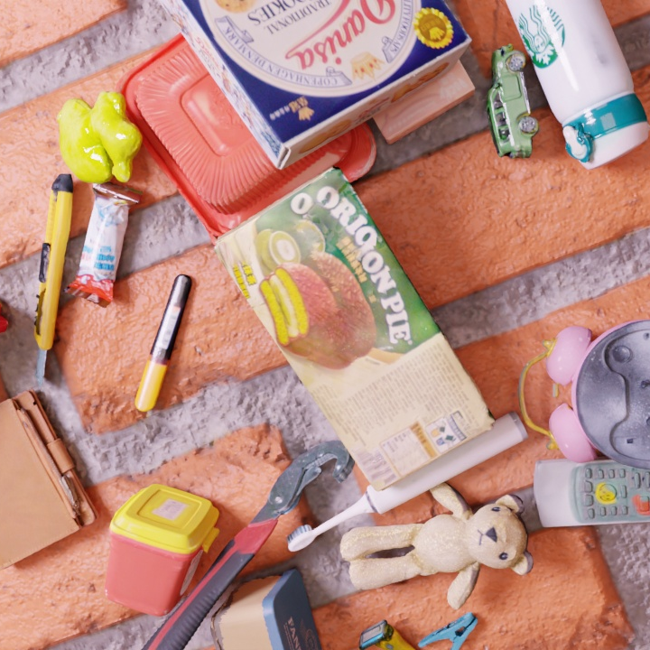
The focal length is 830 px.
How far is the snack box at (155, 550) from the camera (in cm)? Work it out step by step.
Opposite edges: (182, 490), (124, 606)
Physical size across the line of sight ~ 10.8 cm
Size in the image = sqrt((182 - 124)**2 + (606 - 490)**2) = 130 px
Distance = focal length * physical size / size in the image = 830 * 10.8 / 130 = 69.0 cm
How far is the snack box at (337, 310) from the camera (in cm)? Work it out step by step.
Opposite edges: (274, 203), (434, 459)
Physical size across the line of sight ~ 24.0 cm
Size in the image = sqrt((434 - 274)**2 + (459 - 203)**2) = 302 px
Distance = focal length * physical size / size in the image = 830 * 24.0 / 302 = 66.0 cm
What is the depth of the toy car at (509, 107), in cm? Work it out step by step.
Opposite edges: (500, 47), (519, 157)
Physical size across the line of sight ~ 9.1 cm
Size in the image = sqrt((519 - 500)**2 + (157 - 47)**2) = 112 px
Distance = focal length * physical size / size in the image = 830 * 9.1 / 112 = 67.4 cm
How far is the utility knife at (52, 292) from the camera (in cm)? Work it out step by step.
Opposite edges: (65, 173), (36, 377)
Physical size across the line of sight ~ 17.9 cm
Size in the image = sqrt((65 - 36)**2 + (377 - 173)**2) = 206 px
Distance = focal length * physical size / size in the image = 830 * 17.9 / 206 = 72.1 cm
